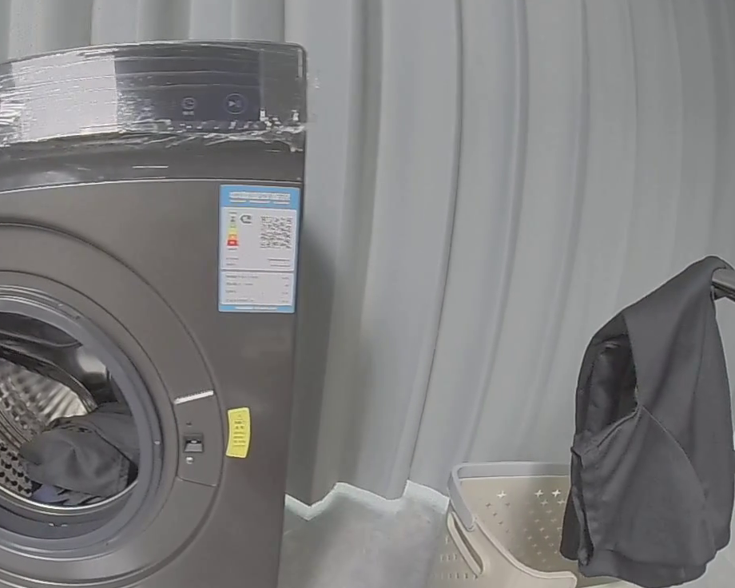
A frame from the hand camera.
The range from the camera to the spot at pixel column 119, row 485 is 17.2 inches.
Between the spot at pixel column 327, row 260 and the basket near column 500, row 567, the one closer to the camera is the basket near column 500, row 567.
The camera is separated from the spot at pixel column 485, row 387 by 46.4 inches.
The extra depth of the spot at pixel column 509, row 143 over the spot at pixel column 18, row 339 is 19.7 inches.
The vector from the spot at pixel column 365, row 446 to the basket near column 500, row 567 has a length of 26.7 inches.
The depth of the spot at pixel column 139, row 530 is 14.2 inches.
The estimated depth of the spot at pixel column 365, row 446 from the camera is 43.1 inches.
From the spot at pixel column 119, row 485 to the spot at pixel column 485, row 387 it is 39.0 inches.
